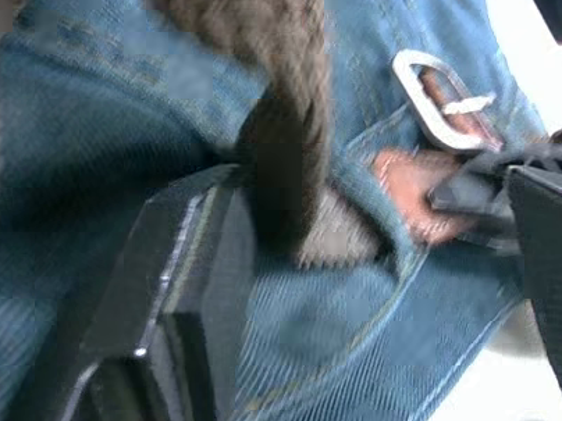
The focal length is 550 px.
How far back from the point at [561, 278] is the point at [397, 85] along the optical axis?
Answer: Estimated 11.1 cm.
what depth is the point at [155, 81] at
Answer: Maybe 10.2 cm.
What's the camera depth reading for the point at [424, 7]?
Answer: Roughly 27.0 cm from the viewpoint.
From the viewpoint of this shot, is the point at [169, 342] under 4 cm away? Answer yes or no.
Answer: no
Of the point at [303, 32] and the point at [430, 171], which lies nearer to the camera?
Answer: The closer one is the point at [303, 32].
